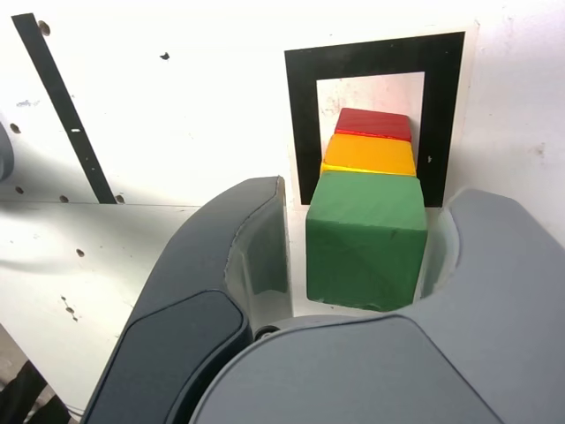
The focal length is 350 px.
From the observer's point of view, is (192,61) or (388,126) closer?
(388,126)

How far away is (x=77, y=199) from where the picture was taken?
31.7cm

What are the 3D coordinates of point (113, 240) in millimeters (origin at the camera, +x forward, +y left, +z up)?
(336, 163, -28)

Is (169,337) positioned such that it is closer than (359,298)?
Yes

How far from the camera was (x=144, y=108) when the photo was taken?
0.816ft

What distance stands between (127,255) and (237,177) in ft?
0.531

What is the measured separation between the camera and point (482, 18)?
17.2 centimetres

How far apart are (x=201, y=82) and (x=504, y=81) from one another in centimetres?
17.9

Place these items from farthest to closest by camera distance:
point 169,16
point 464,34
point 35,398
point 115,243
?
1. point 35,398
2. point 115,243
3. point 169,16
4. point 464,34

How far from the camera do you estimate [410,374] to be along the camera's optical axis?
2.06 inches

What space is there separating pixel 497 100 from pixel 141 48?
0.220 metres

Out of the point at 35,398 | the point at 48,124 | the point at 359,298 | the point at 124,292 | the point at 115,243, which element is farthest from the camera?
the point at 35,398

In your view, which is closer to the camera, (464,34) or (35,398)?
(464,34)

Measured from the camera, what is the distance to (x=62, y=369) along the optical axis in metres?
0.532

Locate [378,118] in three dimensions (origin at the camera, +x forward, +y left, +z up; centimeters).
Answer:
(19.8, -5.7, 5.4)

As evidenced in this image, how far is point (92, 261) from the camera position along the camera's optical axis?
36.2 centimetres

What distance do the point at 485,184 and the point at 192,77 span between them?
201mm

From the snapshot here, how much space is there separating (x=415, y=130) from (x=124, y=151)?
216mm

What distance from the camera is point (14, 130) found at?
29.2cm

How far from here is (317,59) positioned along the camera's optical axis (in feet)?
0.664

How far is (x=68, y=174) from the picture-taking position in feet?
0.995

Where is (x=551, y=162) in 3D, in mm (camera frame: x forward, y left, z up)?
(200, -159, 29)
